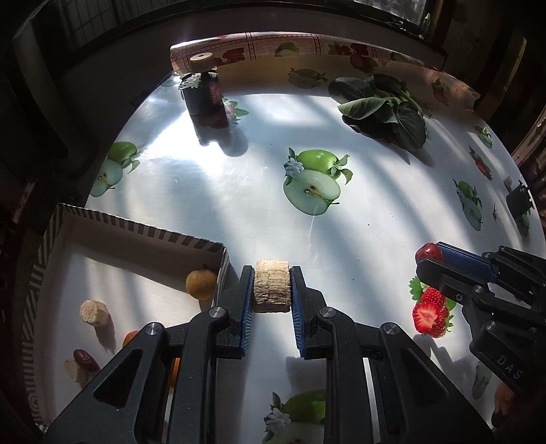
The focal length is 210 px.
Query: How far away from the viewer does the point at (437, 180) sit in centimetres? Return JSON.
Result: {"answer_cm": 23}
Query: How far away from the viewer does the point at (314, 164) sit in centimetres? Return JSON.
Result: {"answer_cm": 23}
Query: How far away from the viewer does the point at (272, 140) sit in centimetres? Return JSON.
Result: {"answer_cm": 25}
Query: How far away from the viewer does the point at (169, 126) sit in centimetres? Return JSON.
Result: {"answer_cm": 27}
